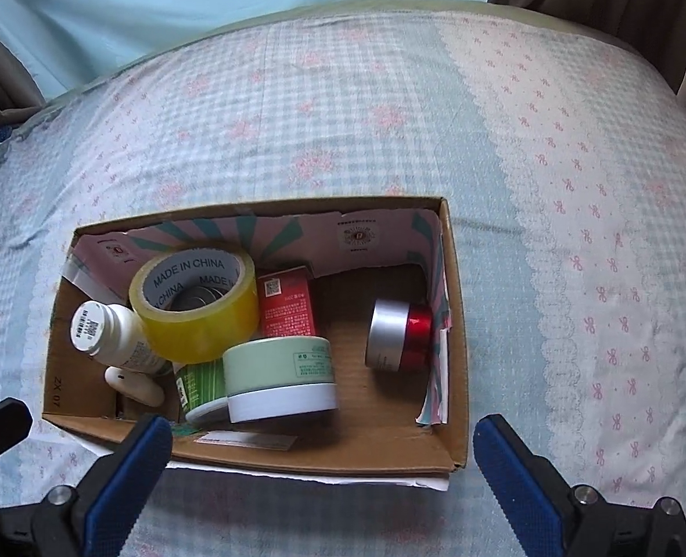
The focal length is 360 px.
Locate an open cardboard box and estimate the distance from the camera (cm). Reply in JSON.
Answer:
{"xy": [377, 449], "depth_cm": 19.5}

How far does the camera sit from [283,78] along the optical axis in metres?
0.425

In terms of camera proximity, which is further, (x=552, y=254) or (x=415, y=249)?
(x=552, y=254)

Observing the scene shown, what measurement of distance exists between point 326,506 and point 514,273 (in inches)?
10.22

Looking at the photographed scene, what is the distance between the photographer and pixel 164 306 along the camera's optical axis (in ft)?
0.862

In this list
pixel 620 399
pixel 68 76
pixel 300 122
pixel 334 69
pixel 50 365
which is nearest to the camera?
pixel 50 365

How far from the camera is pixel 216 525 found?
9.39 inches

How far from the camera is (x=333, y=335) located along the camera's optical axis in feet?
0.960

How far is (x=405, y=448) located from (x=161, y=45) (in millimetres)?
1042

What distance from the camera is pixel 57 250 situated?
376 millimetres

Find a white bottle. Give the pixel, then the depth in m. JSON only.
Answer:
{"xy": [111, 337], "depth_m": 0.212}

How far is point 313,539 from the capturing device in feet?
0.757

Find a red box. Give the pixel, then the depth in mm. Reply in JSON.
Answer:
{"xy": [285, 302], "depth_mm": 269}

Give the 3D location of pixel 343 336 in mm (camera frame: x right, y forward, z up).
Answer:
(0, 292, -47)

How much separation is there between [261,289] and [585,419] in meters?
0.305

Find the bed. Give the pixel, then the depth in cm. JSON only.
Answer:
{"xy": [580, 209], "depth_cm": 31.1}

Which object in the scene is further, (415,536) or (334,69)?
(334,69)

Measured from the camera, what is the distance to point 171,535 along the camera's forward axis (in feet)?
0.770

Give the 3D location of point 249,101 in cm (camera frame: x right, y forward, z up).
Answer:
(-11.8, 41.7, 23.6)

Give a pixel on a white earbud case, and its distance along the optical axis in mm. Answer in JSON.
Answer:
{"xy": [134, 386], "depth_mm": 258}

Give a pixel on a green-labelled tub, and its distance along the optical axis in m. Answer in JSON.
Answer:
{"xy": [198, 386], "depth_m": 0.225}

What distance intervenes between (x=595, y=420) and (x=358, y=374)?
224mm

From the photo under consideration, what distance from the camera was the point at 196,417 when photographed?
0.734 feet
